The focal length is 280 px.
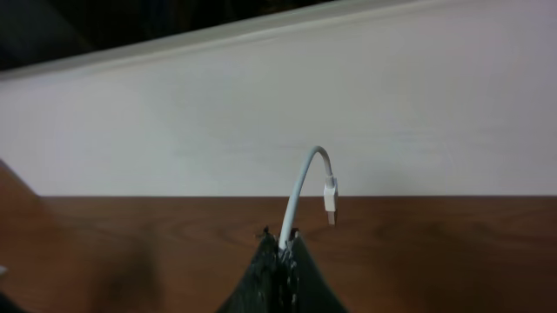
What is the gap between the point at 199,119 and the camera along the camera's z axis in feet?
1.886

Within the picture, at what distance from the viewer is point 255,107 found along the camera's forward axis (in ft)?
1.733

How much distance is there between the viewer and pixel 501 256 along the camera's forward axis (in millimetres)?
440

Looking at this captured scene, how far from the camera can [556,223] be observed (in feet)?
1.518

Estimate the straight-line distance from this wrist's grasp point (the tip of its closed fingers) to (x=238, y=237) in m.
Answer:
0.524

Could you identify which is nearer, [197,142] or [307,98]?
[307,98]

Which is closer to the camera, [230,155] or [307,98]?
[307,98]

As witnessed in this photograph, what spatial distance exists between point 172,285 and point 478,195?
61.0 cm

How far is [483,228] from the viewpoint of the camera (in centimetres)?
48.3

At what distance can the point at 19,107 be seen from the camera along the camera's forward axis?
0.683 meters

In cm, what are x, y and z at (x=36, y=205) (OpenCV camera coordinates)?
(-75.4, 15.8, 87.8)

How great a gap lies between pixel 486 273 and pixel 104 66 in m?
0.760

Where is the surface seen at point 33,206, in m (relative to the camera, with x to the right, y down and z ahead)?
(-0.761, 0.161, 0.878)

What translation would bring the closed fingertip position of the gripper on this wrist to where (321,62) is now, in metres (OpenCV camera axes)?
(0.073, -0.184, 0.356)

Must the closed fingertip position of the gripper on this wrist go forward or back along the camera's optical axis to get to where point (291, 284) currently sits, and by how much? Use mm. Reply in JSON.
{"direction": "back", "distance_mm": 29}

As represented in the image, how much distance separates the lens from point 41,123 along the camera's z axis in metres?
0.698

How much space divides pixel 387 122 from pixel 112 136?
607 millimetres

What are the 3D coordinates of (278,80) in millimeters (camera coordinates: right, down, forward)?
(4, -129, 485)

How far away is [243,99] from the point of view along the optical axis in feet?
1.717

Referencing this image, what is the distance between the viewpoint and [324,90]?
18.88 inches

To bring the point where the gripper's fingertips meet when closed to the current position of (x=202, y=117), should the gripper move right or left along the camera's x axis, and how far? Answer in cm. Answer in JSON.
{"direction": "left", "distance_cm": 14.8}

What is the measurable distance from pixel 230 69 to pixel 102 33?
0.984ft

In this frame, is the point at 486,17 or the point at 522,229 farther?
the point at 522,229

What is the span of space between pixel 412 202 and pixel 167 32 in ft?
1.905

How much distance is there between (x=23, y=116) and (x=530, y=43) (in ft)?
3.360

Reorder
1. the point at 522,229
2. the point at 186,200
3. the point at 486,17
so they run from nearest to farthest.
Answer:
1. the point at 486,17
2. the point at 522,229
3. the point at 186,200

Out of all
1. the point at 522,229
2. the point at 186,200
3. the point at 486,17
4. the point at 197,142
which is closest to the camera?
the point at 486,17
